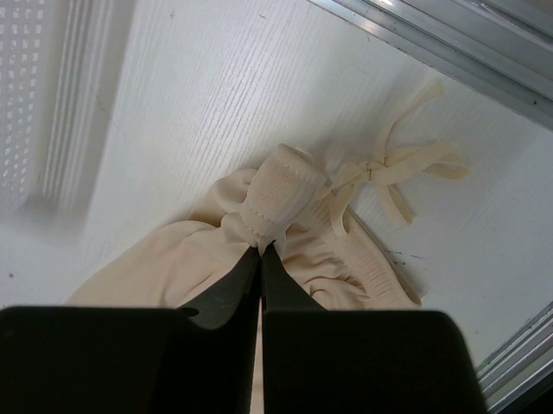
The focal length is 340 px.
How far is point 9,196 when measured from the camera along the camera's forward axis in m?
0.30

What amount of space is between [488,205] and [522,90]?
85mm

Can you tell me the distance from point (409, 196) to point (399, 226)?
0.03 metres

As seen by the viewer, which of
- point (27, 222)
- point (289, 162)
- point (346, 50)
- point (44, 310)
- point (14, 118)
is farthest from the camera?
point (27, 222)

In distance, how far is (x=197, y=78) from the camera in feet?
0.88

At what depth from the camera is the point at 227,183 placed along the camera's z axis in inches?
11.17

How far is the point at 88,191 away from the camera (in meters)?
0.33

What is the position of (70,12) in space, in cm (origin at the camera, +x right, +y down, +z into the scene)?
(-16.4, -15.9, 26.5)

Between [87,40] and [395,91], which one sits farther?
[87,40]

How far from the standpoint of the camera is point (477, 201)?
0.857 feet

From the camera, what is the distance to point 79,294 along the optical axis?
1.240ft

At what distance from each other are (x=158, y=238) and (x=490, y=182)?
28.5 cm

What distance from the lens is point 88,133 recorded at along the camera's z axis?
30.4 cm

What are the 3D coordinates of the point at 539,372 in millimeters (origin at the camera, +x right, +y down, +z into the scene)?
(248, 151, 316)

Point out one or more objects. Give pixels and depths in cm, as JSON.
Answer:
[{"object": "metal rail", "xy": [449, 51], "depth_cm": 24.0}, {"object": "drawstring", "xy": [402, 168], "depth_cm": 25.8}, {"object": "ribbed waistband", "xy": [282, 202], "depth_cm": 14.5}]

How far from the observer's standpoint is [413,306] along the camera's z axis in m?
0.29

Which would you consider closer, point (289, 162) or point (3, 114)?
point (289, 162)

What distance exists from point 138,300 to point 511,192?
35.6 cm
